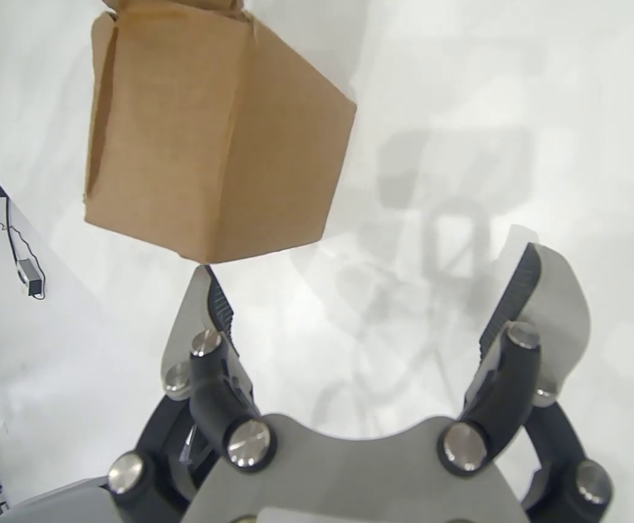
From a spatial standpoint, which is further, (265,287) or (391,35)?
(265,287)

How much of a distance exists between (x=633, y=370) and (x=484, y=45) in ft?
0.51

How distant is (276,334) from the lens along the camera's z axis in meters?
0.20

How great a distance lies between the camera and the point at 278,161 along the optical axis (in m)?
0.11

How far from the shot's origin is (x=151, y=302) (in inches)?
10.40

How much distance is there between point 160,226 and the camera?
10.7cm

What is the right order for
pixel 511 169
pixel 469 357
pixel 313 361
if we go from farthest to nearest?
pixel 313 361 > pixel 469 357 > pixel 511 169

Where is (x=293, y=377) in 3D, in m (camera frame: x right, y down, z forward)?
(-0.013, 0.074, 0.196)

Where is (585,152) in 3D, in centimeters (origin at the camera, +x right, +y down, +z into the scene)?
(10.9, -4.4, 10.0)

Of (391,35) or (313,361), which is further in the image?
(313,361)

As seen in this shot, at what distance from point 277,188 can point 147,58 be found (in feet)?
0.20

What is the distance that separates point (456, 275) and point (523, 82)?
3.50 inches

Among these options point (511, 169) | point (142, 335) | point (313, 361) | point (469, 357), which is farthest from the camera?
point (142, 335)

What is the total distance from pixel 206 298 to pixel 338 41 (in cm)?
14.4

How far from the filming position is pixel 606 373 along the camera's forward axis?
10.8 centimetres

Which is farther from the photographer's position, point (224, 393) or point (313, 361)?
point (313, 361)

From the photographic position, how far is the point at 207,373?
0.261ft

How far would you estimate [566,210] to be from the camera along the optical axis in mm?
107

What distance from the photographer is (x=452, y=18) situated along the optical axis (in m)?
0.12

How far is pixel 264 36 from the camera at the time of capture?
0.08 m

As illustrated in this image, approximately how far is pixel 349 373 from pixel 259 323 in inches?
2.73

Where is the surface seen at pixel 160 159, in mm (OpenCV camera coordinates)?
(-52, -35, 102)

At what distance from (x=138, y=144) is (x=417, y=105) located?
0.12 meters
